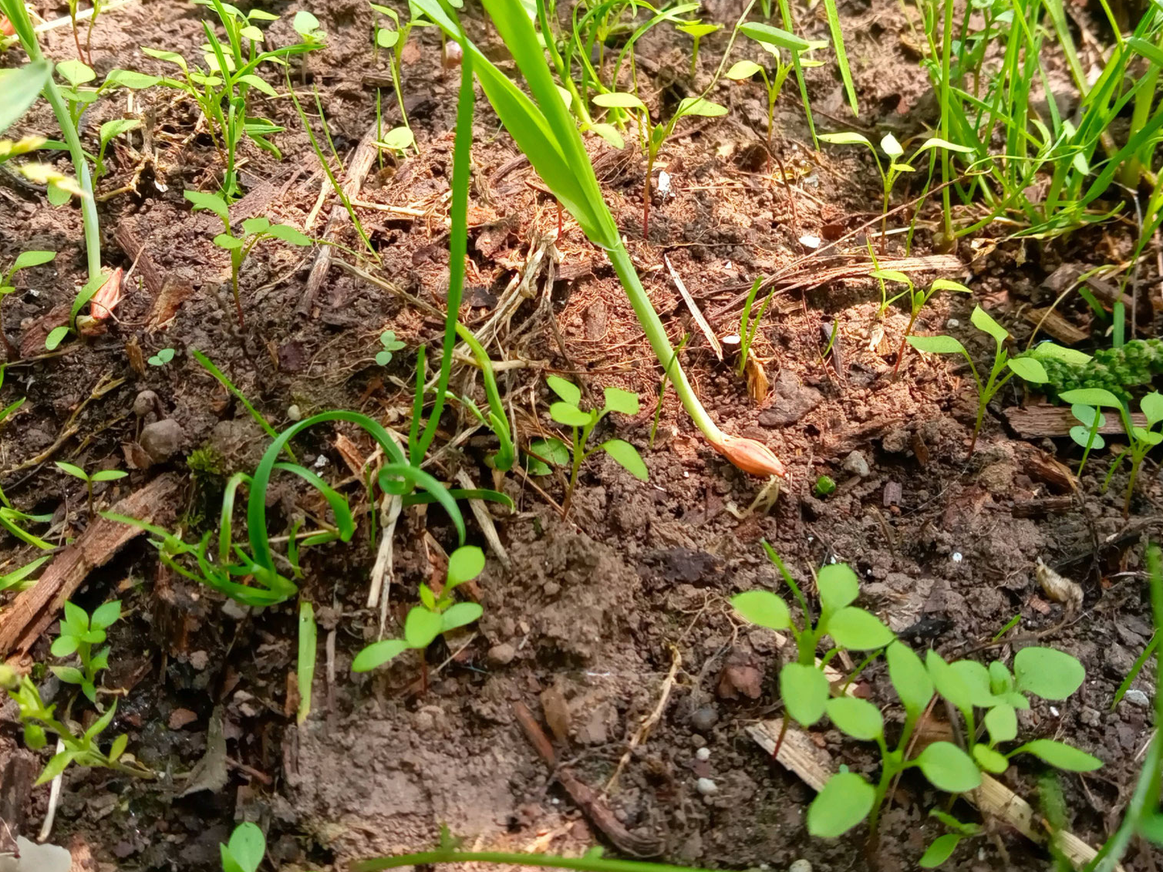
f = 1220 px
The direct distance between the young seedling near (810, 632) and the small green leaf pair near (994, 370) works out to 0.07 metres.
Straight-line distance, the spot at (702, 530) to the spot at (561, 566): 0.03 metres.
The camera is separated from the young seedling near (810, 632) by 0.19 metres.
